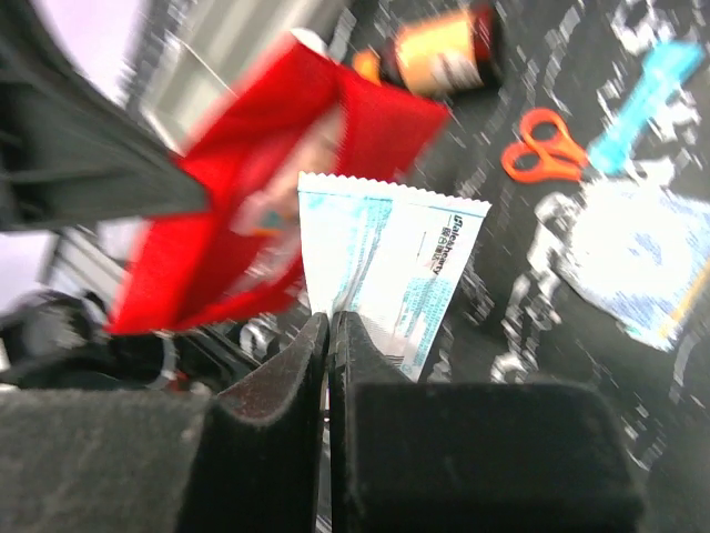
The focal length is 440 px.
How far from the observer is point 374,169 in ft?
0.682

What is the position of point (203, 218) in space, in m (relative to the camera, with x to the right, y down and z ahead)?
(-0.074, -0.026, 0.213)

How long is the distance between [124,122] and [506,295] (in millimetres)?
234

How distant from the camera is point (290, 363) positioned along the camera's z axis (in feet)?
0.310

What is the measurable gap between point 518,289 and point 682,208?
0.097 meters

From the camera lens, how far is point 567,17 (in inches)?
10.85

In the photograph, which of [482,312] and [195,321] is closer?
[195,321]

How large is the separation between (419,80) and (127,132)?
0.189 metres

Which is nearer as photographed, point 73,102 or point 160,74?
point 73,102

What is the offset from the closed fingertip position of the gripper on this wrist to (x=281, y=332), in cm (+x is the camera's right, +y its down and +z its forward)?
(-5.7, 3.7, 23.3)

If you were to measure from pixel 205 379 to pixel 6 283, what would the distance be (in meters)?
0.441

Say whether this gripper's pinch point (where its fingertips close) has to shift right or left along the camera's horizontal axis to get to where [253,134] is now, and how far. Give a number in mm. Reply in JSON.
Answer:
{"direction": "left", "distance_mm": 38}

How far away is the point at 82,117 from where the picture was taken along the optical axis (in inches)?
7.18

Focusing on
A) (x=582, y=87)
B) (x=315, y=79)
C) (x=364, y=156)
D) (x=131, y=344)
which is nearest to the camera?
(x=315, y=79)

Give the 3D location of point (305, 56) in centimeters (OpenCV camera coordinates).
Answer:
(-1.8, -7.9, 15.9)

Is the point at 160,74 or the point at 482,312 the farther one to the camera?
the point at 160,74

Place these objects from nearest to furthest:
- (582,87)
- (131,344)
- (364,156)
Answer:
(364,156), (582,87), (131,344)

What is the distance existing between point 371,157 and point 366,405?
0.172m

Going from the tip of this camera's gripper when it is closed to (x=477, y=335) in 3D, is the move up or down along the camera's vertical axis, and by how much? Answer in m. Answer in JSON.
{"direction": "down", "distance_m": 0.026}

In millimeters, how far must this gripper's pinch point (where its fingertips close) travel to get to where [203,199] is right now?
100

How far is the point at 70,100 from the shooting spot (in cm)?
17.6

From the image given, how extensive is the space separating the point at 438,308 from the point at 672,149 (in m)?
0.191

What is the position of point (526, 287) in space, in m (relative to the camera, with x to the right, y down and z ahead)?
(0.107, 0.010, 0.274)

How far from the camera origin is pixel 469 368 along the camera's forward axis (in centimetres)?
28.9

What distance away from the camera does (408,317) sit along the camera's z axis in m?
0.147

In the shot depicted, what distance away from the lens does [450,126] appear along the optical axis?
312mm

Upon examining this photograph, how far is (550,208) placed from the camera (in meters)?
0.271
